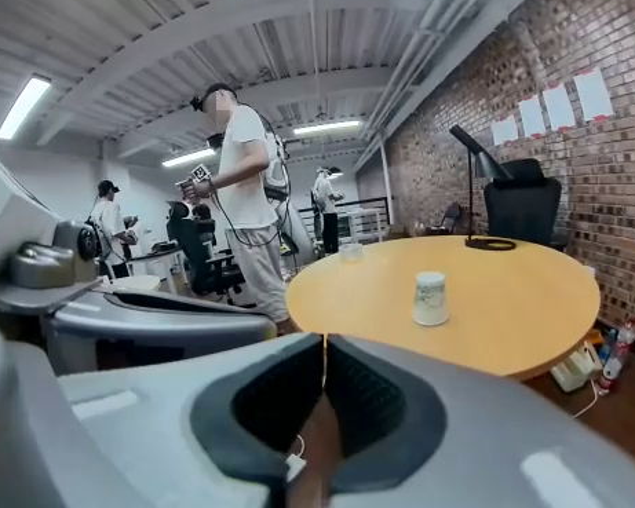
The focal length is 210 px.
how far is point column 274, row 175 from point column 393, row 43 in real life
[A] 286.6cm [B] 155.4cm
A
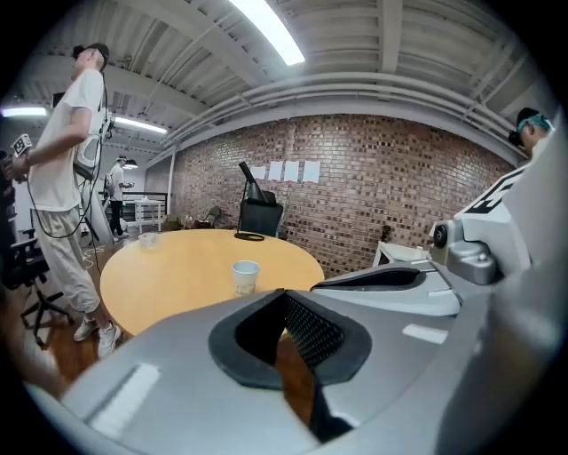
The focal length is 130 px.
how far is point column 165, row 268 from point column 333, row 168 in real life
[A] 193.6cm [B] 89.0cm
A
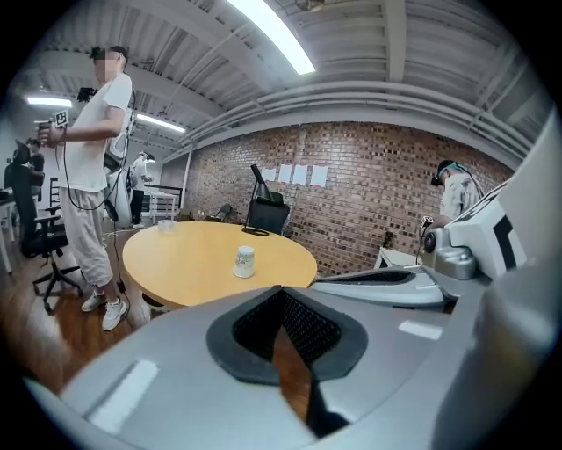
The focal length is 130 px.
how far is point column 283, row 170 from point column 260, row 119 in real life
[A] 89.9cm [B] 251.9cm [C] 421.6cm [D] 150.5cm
D
